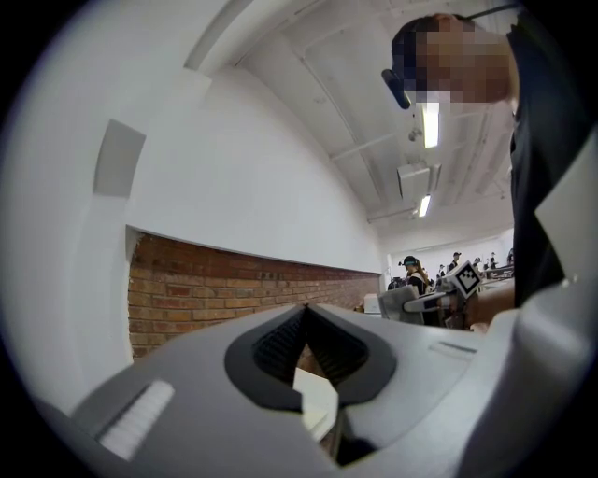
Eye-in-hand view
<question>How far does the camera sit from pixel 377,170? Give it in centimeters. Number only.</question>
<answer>234.9</answer>
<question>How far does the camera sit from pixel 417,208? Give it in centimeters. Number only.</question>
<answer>271.2</answer>
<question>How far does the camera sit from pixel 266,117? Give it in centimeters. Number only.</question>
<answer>98.8</answer>
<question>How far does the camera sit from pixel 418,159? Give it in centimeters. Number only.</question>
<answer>190.0</answer>
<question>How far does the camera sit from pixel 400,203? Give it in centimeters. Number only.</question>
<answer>316.8</answer>
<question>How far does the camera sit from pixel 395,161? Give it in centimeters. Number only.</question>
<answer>209.5</answer>
